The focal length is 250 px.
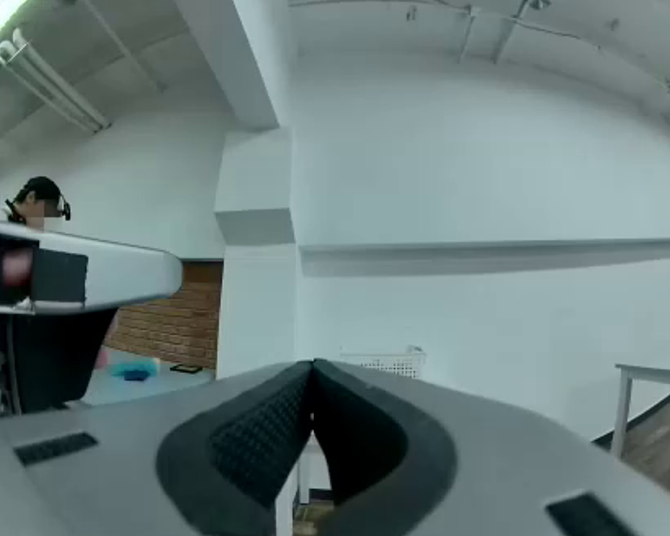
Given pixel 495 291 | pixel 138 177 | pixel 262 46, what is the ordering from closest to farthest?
pixel 262 46 → pixel 495 291 → pixel 138 177

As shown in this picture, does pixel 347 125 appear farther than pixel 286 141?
Yes

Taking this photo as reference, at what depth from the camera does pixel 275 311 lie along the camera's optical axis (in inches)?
45.55

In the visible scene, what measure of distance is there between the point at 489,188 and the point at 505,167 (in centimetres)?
21.2

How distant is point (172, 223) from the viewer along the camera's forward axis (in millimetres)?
1354

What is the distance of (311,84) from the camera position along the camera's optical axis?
1453 mm

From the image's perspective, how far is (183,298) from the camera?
4.582 feet

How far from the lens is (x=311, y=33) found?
4.441 feet

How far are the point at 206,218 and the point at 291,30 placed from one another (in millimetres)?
1456

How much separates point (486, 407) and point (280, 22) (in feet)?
5.866

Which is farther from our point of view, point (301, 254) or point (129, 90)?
point (129, 90)

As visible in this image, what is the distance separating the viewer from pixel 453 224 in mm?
1214

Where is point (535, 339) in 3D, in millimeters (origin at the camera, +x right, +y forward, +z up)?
(1152, 1220, -427)

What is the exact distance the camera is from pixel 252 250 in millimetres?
1222

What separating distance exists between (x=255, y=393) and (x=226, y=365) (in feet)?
4.051

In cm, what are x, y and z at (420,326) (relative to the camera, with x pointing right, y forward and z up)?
(45.3, 128.3, -30.9)

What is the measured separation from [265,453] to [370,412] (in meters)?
0.040

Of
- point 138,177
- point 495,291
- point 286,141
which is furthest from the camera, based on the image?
point 138,177

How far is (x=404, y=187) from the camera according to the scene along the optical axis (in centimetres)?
126.8

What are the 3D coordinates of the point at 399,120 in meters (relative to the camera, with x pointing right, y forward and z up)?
(0.409, 1.352, 0.898)

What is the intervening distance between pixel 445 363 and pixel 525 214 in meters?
0.926

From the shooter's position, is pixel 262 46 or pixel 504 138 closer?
pixel 262 46

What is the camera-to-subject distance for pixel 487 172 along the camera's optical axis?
1.257 m
